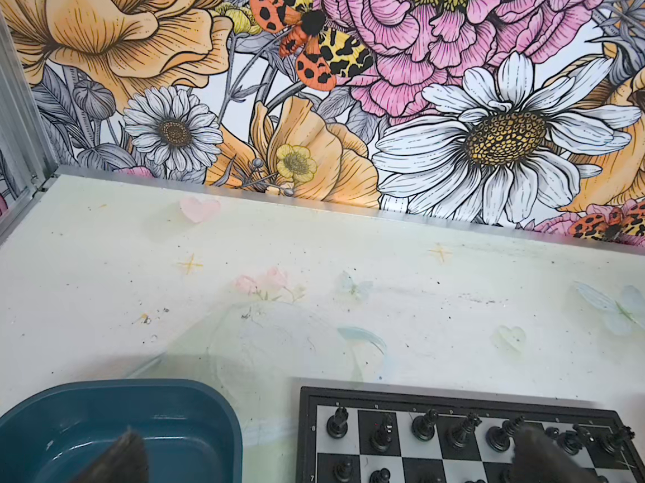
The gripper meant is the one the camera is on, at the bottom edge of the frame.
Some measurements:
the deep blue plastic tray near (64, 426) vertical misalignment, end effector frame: down 0.15 meters
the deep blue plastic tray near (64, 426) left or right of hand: left
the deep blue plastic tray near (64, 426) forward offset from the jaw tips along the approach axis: 0.13 meters
